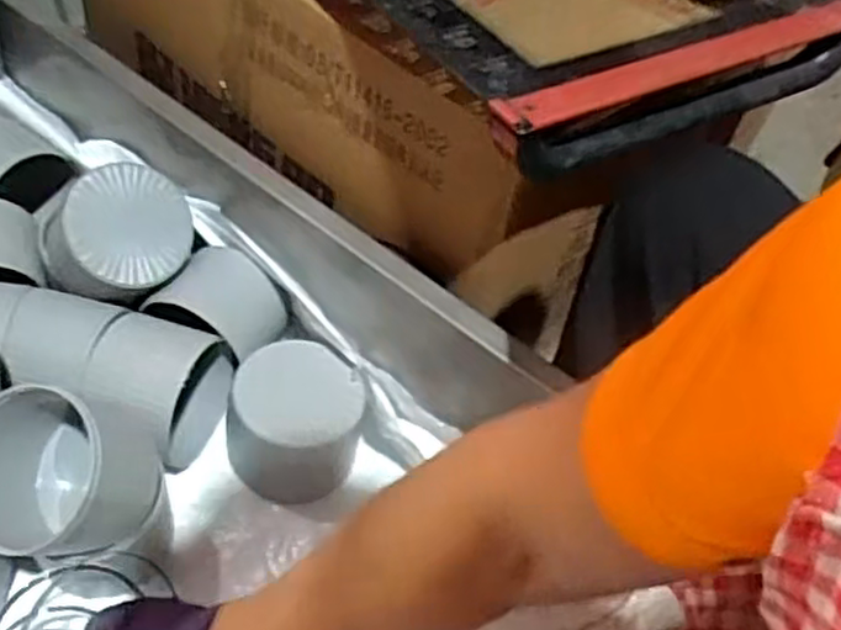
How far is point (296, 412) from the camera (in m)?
0.654
